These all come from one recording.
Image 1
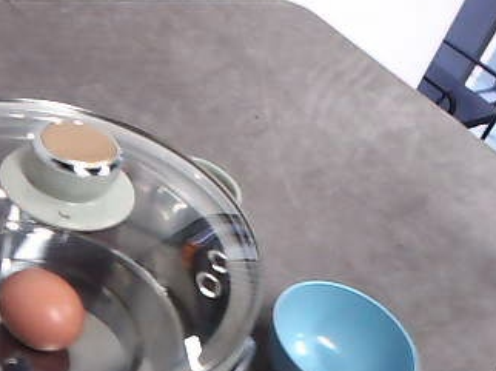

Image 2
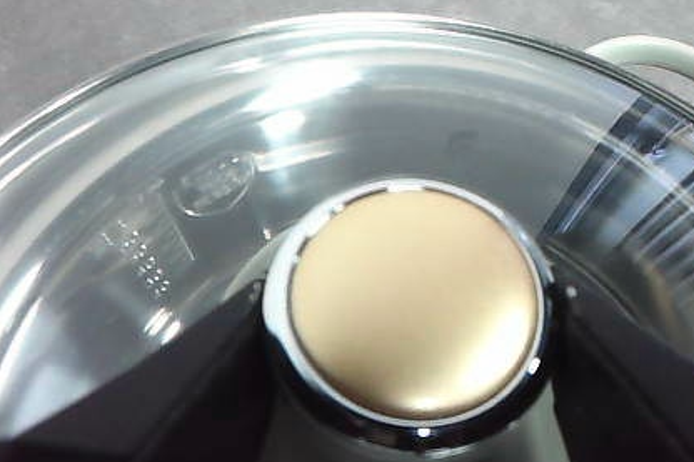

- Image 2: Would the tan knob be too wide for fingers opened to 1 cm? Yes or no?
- yes
